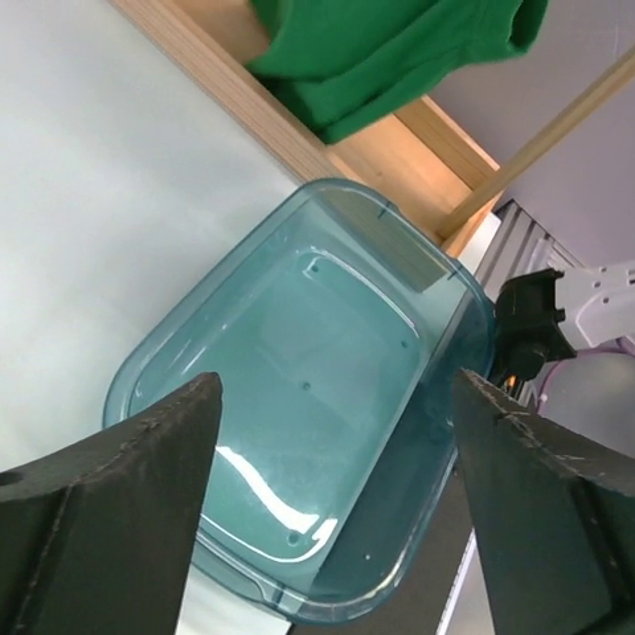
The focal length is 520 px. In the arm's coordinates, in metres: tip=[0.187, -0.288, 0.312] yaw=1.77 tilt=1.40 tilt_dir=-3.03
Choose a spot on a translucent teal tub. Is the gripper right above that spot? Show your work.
Translucent teal tub: at (338, 324)
Spot straight below the gripper: (157, 520)
Offset right in the image ≈ 0.152 m
Offset up in the image ≈ 0.202 m
Image right, in the arm's axes = (cos(yaw), sin(yaw)) = (cos(1.77), sin(1.77)) = (-0.198, 0.980)
Image up, in the arm's axes = (-sin(yaw), cos(yaw)) = (-0.980, -0.198)
Move = offset right · image right + offset up · image up = 0.152 · (-0.198, 0.980) + 0.202 · (-0.980, -0.198) = (-0.228, 0.109) m
New position = tip + move = (0.187, -0.288) + (-0.228, 0.109) = (-0.041, -0.179) m
Distance to move = √((-0.228)² + 0.109²) = 0.253 m
Lined up (within 0.02 m)? 0.253 ≥ 0.02, so no
